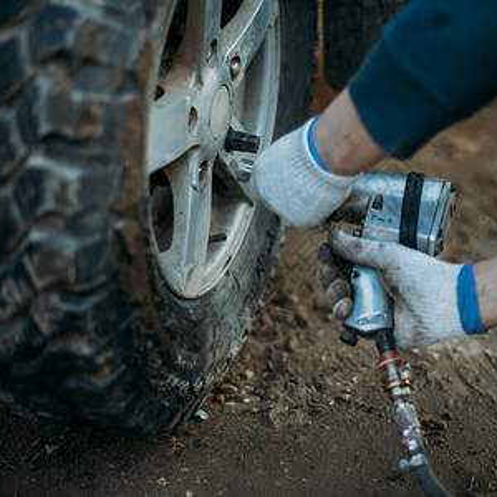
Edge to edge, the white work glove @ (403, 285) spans 0.1 metres.
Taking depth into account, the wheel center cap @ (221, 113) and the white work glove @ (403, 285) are 0.3 metres apart.
